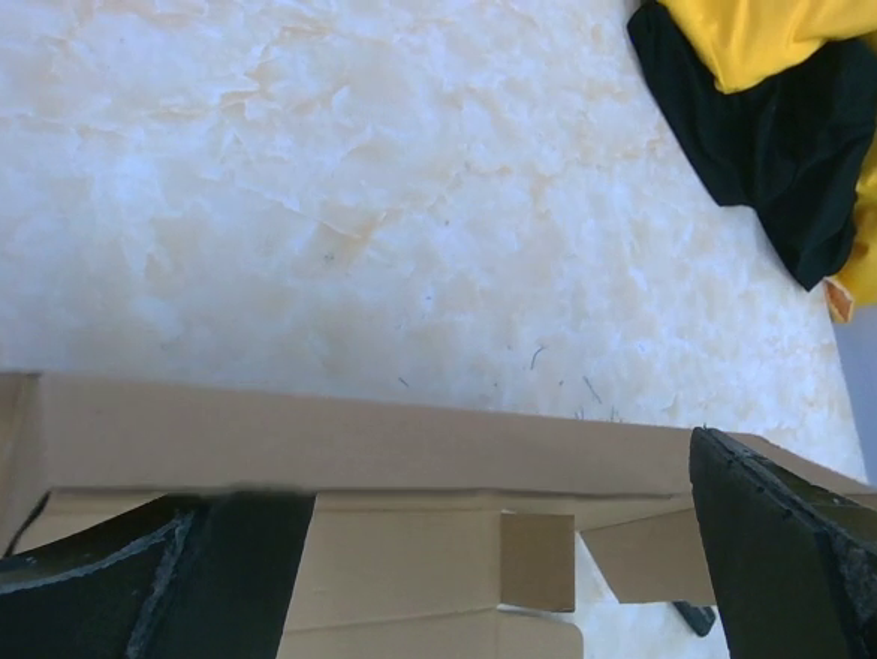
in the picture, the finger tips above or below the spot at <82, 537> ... above
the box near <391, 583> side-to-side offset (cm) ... 6.2 to the left
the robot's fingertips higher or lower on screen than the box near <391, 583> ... higher
